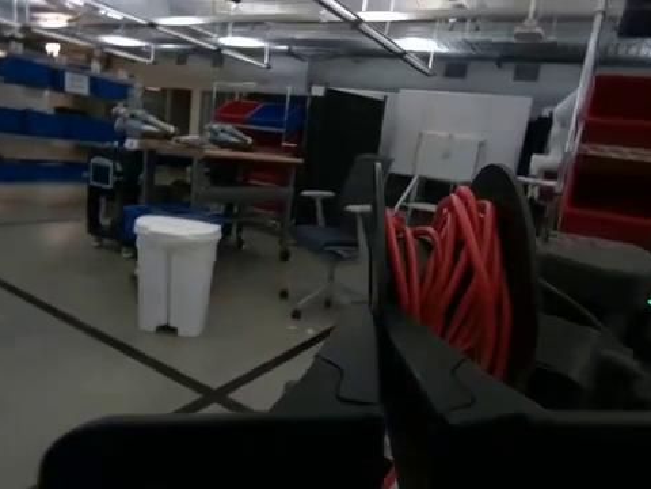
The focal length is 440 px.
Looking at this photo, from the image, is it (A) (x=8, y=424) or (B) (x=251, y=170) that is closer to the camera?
(A) (x=8, y=424)

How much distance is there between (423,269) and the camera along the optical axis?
115mm

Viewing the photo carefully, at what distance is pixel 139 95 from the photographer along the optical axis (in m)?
5.31

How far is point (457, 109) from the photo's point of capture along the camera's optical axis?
4781mm

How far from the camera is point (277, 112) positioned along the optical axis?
16.819 ft

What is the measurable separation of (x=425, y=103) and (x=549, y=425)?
5.29m

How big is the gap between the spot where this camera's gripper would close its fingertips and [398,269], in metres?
0.01

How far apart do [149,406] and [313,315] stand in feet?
4.49

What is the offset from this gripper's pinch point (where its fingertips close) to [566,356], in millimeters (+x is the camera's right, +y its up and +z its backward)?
(92, -30, -80)

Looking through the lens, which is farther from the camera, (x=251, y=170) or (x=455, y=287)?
(x=251, y=170)

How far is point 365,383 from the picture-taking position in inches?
2.58

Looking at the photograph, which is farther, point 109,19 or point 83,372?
point 109,19

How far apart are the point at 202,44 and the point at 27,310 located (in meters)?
4.54

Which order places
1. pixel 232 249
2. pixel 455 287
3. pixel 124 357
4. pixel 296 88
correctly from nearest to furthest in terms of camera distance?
pixel 455 287
pixel 124 357
pixel 232 249
pixel 296 88

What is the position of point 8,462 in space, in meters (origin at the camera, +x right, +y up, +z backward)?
(-1.030, -0.709, -1.451)

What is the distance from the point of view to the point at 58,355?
2.12 m

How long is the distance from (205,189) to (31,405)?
1977mm

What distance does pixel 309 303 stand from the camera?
10.323 feet

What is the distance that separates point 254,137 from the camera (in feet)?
16.68

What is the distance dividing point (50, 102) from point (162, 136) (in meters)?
2.15

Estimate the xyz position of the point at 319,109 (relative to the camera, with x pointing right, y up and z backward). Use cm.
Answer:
(-6.2, 143.5, -468.8)

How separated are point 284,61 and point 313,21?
0.86m

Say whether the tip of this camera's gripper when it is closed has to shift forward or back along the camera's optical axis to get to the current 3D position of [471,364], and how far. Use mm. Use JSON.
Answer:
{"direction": "back", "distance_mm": 38}

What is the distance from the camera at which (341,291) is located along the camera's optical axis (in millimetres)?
3215

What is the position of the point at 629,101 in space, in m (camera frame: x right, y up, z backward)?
(1.178, 0.554, -1.640)

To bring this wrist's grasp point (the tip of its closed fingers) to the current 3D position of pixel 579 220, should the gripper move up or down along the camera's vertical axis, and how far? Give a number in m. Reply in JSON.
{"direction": "up", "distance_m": 0.107}

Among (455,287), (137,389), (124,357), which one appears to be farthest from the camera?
(124,357)
